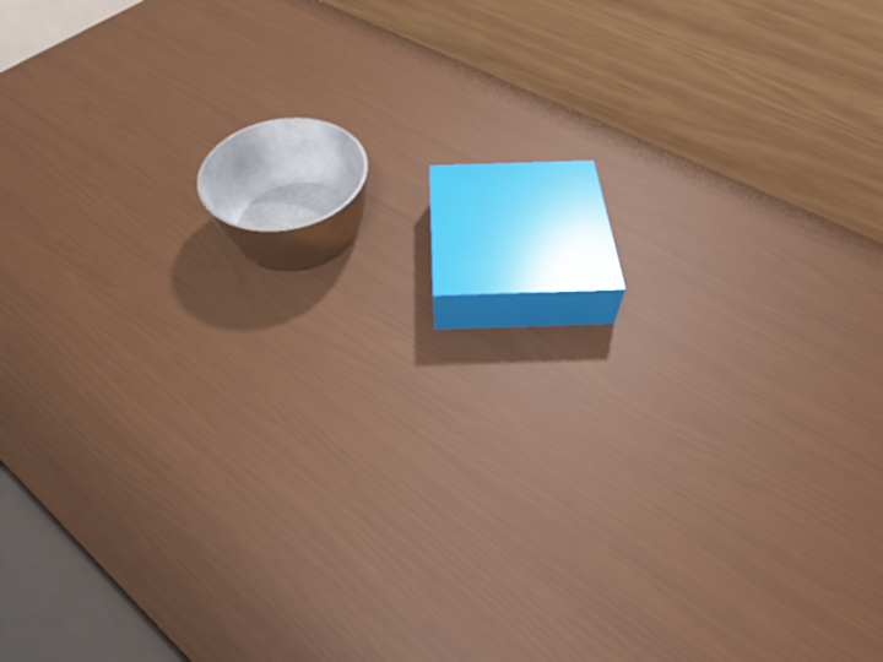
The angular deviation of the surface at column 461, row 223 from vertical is 90 deg.
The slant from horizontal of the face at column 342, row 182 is 73 deg.
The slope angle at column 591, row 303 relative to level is 90 deg.
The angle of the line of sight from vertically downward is 36 deg.
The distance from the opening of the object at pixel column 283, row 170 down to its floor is 3.2 inches.
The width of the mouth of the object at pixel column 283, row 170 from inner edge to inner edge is 7.1 inches.
